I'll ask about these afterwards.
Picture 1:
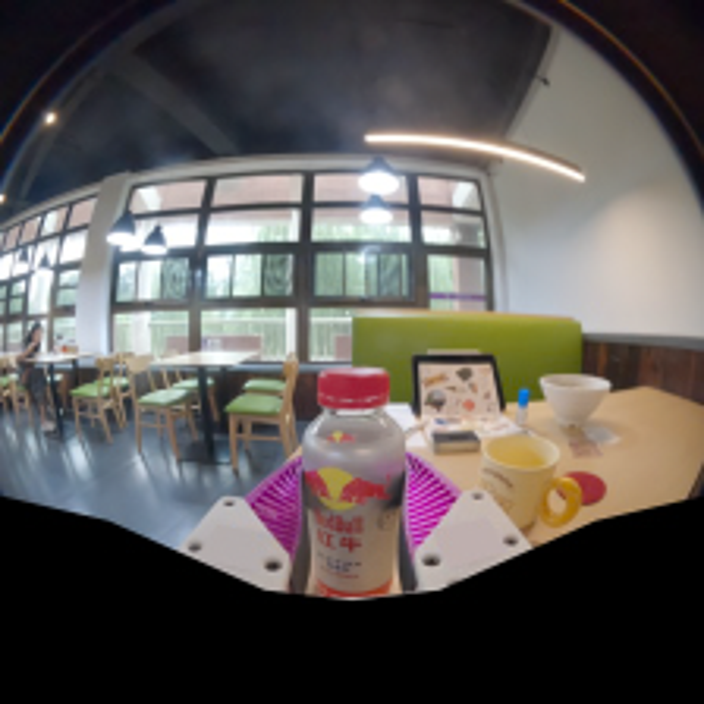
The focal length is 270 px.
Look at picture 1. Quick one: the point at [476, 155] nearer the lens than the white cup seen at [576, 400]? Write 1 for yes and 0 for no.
0
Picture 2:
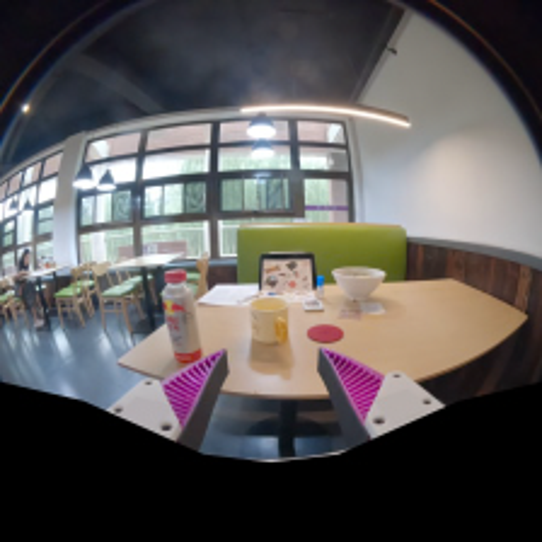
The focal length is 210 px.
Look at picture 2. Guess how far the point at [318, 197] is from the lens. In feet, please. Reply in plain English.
Looks like 10.9 feet.
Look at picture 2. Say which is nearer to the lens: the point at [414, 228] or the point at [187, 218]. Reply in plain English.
The point at [414, 228] is closer.
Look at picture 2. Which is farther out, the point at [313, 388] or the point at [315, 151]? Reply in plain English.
The point at [315, 151], I'd say.
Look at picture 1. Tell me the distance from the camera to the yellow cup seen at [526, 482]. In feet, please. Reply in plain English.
Roughly 0.7 feet from the viewpoint.
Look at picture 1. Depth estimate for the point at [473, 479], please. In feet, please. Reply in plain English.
The point at [473, 479] sits about 1.1 feet away.
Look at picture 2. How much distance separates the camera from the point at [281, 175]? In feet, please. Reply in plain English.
About 10.5 feet.
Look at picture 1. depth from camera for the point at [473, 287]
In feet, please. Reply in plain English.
Depth: 10.5 feet.
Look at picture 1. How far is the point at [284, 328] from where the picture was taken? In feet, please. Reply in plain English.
Depth: 9.9 feet.
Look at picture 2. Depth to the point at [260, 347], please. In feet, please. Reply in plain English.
Close to 1.4 feet.
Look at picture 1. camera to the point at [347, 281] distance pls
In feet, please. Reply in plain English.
Maybe 10.0 feet.
